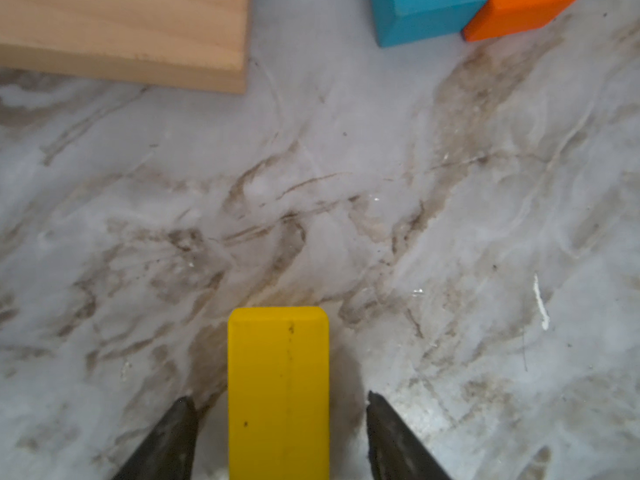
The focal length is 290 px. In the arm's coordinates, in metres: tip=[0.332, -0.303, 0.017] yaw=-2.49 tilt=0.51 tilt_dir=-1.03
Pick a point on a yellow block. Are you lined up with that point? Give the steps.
Yellow block: at (278, 339)
Where the gripper would land: (281, 410)
Gap right in the image ~ -0.001 m
Gap up in the image ~ 0.026 m
Image right, in the arm's axes = (cos(yaw), sin(yaw)) = (cos(-2.49), sin(-2.49)) = (-0.795, -0.606)
Image up, in the arm's axes = (-sin(yaw), cos(yaw)) = (0.606, -0.795)
Move = gap right * image right + gap up * image up = -0.001 * (-0.795, -0.606) + 0.026 * (0.606, -0.795) = (0.017, -0.020) m
Goal = tip + move = (0.332, -0.303) + (0.017, -0.020) = (0.349, -0.323) m
Length of the move = sqrt(0.017**2 + (-0.020)**2) = 0.026 m
Lined up (within 0.02 m)? 0.026 >= 0.02, so no
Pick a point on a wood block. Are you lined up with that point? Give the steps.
Wood block: at (423, 4)
Where the gripper would land: (281, 410)
Gap right in the image ~ 0.041 m
Gap up in the image ~ 0.116 m
Image right, in the arm's axes = (cos(yaw), sin(yaw)) = (cos(-2.49), sin(-2.49)) = (-0.795, -0.606)
Image up, in the arm's axes = (-sin(yaw), cos(yaw)) = (0.606, -0.795)
Move = gap right * image right + gap up * image up = 0.041 * (-0.795, -0.606) + 0.116 * (0.606, -0.795) = (0.038, -0.117) m
Goal = tip + move = (0.332, -0.303) + (0.038, -0.117) = (0.370, -0.420) m
Length of the move = sqrt(0.038**2 + (-0.117)**2) = 0.123 m
Lined up (within 0.02 m)? 0.123 >= 0.02, so no
